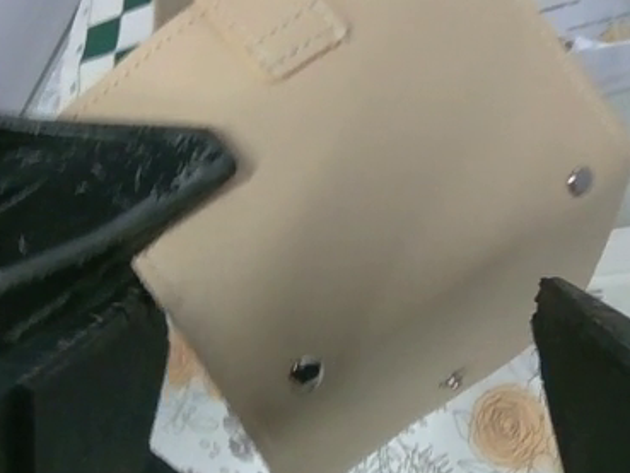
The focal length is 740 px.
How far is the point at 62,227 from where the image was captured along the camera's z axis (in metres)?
0.137

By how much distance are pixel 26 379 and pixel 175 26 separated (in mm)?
87

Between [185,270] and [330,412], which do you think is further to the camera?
[330,412]

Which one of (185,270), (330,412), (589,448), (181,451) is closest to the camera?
(589,448)

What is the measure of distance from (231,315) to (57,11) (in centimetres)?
61.9

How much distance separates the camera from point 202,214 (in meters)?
0.139

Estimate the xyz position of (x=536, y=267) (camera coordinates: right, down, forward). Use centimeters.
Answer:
(4.9, 0.7, 16.1)

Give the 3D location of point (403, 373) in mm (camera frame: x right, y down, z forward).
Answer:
(20, 30, 163)

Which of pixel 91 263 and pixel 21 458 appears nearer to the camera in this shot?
pixel 21 458

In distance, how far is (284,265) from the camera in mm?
139

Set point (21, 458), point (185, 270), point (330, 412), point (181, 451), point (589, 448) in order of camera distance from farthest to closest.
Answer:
point (181, 451) > point (330, 412) > point (185, 270) > point (589, 448) > point (21, 458)

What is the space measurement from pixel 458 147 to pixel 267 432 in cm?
6.9

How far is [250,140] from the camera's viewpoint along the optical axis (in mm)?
144

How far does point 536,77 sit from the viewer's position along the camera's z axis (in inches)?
5.91

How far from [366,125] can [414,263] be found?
0.095ft

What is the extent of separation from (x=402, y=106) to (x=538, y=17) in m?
0.038

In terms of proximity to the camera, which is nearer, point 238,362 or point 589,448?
point 589,448

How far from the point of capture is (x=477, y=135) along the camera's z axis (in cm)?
14.7

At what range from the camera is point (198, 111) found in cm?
14.8

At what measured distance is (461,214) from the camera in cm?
14.6

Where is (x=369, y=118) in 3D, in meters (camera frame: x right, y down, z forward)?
(0.011, -0.023, 0.145)

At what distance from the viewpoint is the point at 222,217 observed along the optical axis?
13.9 centimetres

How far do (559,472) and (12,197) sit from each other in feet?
0.940
